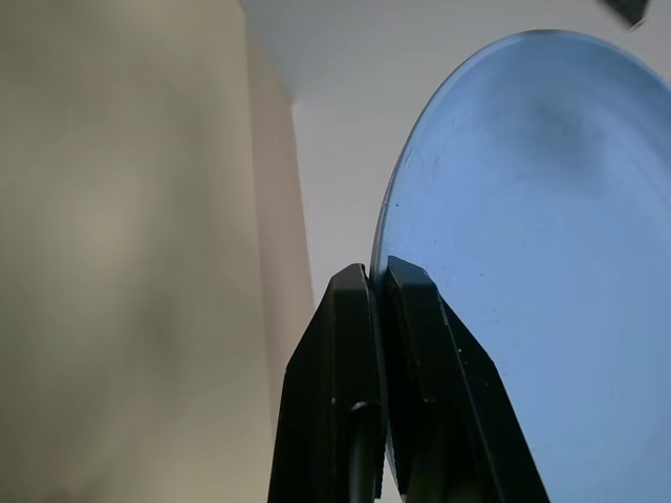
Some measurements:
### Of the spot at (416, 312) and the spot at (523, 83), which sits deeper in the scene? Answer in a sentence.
The farther one is the spot at (523, 83).

